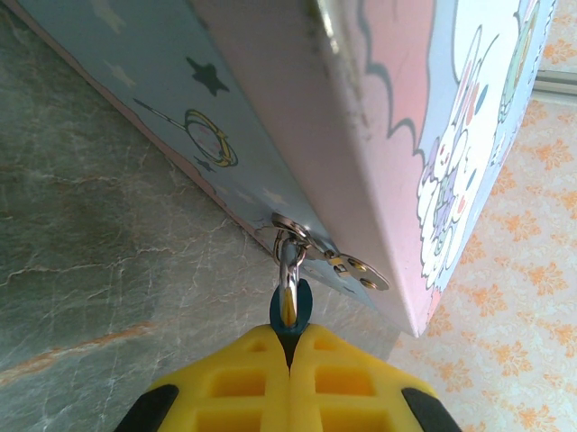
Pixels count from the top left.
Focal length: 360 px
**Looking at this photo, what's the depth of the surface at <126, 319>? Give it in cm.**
Its depth is about 12.2cm.

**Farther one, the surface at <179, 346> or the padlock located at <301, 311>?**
The surface at <179, 346>, it's more distant.

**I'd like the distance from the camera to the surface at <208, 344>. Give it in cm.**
Close to 16.6cm.

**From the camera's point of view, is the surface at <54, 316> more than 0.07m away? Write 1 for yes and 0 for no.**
1

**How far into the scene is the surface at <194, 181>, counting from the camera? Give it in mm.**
I'd estimate 122mm.

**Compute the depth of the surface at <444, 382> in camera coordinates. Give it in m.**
Somewhere near 0.600m.

